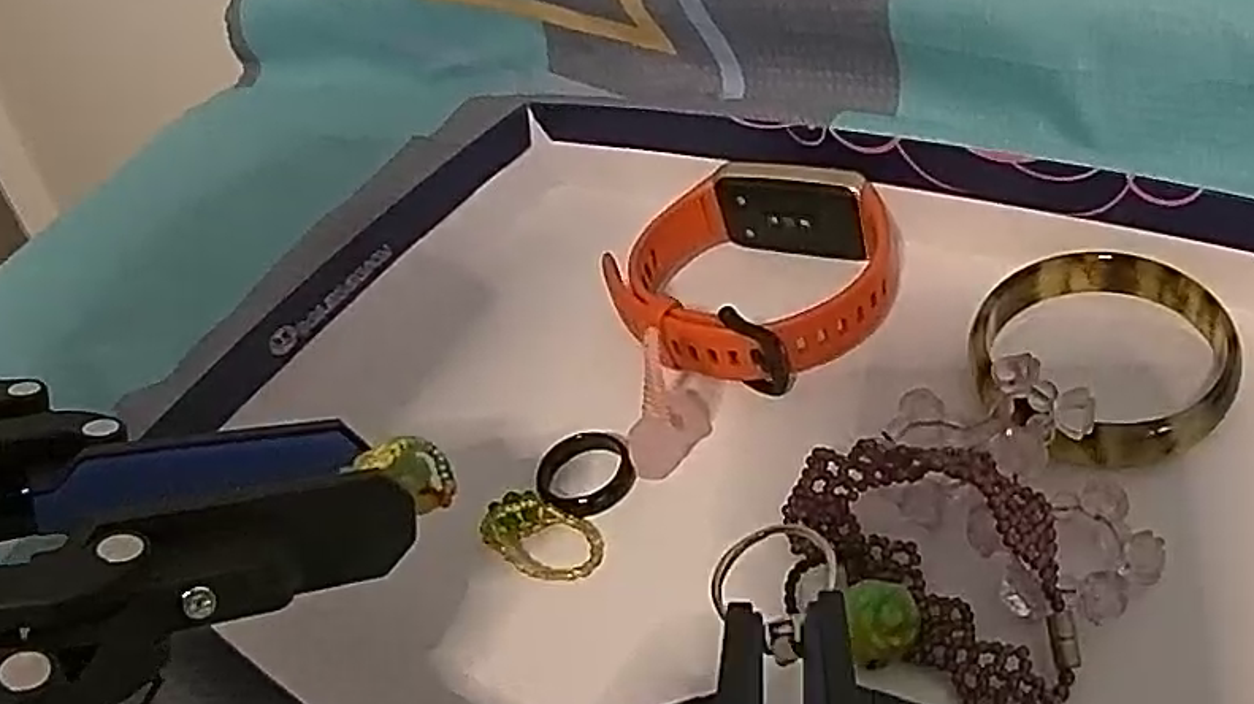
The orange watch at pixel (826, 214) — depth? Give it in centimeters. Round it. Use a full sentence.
The orange watch at pixel (826, 214) sits 24 centimeters from the camera.

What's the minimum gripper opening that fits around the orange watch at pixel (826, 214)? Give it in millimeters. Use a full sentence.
Width-wise, the orange watch at pixel (826, 214) comes in at 64 millimeters.

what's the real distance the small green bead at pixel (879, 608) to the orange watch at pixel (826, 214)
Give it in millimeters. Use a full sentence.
Going straight from the small green bead at pixel (879, 608) to the orange watch at pixel (826, 214) covers 112 millimeters.

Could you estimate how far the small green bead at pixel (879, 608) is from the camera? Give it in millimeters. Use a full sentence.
The estimated depth of the small green bead at pixel (879, 608) from the camera is 164 millimeters.

